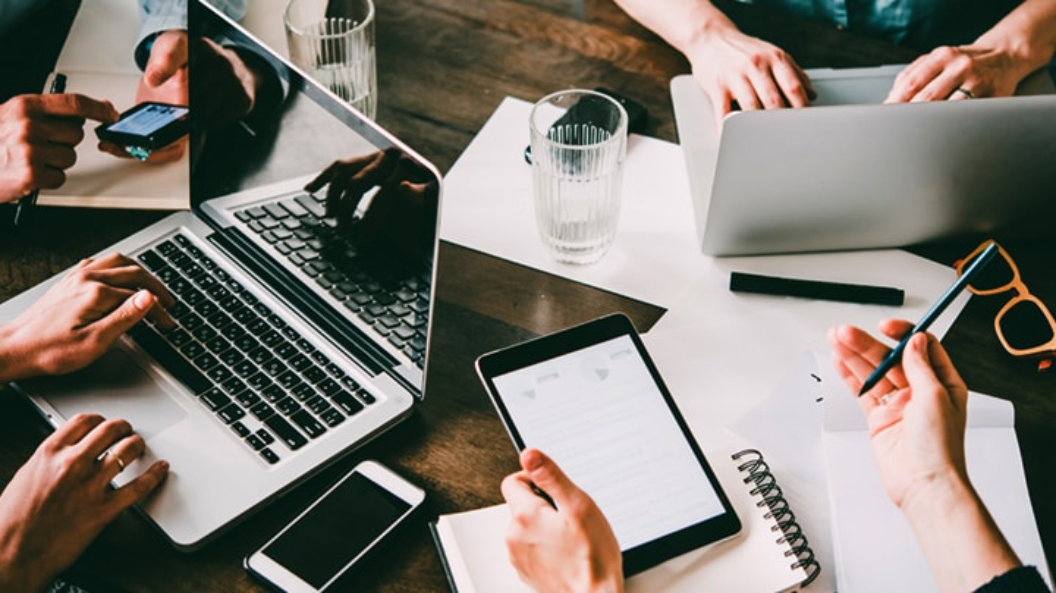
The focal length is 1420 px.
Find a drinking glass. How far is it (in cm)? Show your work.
Pixel: (578, 172)
Edges: (577, 263), (578, 90)
Size in the image = sqrt((578 - 577)^2 + (263 - 90)^2) = 173 px
Physical size ≈ 13.7 cm
Distance from the camera = focal length * physical size / size in the image = 1420 * 13.7 / 173 = 112.5 cm
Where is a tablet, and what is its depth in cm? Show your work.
Pixel: (612, 435)
Edges: (530, 341), (706, 543)
Size in the image = sqrt((706 - 530)^2 + (543 - 341)^2) = 268 px
Physical size ≈ 18.9 cm
Distance from the camera = focal length * physical size / size in the image = 1420 * 18.9 / 268 = 100.1 cm
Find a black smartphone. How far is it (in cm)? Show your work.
Pixel: (593, 103)
Edges: (525, 147), (643, 106)
Size in the image = sqrt((643 - 525)^2 + (147 - 106)^2) = 125 px
Physical size ≈ 10.8 cm
Distance from the camera = focal length * physical size / size in the image = 1420 * 10.8 / 125 = 122.7 cm
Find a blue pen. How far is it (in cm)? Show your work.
Pixel: (930, 316)
Edges: (858, 395), (996, 244)
Size in the image = sqrt((996 - 858)^2 + (395 - 244)^2) = 205 px
Physical size ≈ 13.7 cm
Distance from the camera = focal length * physical size / size in the image = 1420 * 13.7 / 205 = 94.9 cm
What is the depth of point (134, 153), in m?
1.178
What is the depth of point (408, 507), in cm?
98.1
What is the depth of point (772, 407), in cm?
103.4
